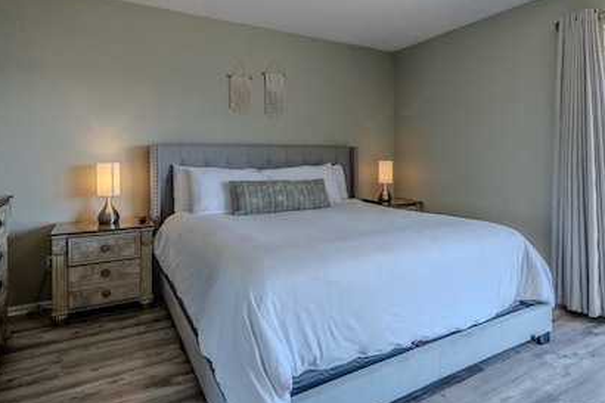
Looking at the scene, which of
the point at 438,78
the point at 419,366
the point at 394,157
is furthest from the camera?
the point at 394,157

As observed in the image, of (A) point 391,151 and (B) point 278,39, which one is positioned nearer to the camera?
(B) point 278,39

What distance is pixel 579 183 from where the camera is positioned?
2.72 metres

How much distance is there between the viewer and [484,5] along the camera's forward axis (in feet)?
10.1

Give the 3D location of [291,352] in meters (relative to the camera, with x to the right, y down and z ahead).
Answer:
(-0.04, 0.58, 1.58)

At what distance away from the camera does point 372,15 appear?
3.38 metres

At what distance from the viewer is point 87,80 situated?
3155 millimetres

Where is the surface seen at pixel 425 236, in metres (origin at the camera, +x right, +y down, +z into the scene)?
(0.69, 0.18, 2.09)

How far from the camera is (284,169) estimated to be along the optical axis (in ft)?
12.0

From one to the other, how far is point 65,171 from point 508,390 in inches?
135

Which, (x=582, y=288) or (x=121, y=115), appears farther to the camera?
(x=121, y=115)

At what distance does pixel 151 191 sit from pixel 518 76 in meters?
3.41

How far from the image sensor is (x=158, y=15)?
10.9 feet

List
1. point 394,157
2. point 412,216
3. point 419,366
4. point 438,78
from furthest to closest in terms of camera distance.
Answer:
point 394,157
point 438,78
point 412,216
point 419,366

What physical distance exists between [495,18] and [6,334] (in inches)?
180

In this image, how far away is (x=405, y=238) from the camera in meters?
2.05

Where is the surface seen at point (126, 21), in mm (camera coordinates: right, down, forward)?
(-1526, -1579, 3207)

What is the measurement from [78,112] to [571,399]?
3829 mm

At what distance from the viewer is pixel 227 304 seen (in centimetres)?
164

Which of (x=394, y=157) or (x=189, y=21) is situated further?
(x=394, y=157)

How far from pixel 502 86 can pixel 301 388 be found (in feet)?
10.1

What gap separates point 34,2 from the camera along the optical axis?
9.57ft

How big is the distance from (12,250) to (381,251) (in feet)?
9.47
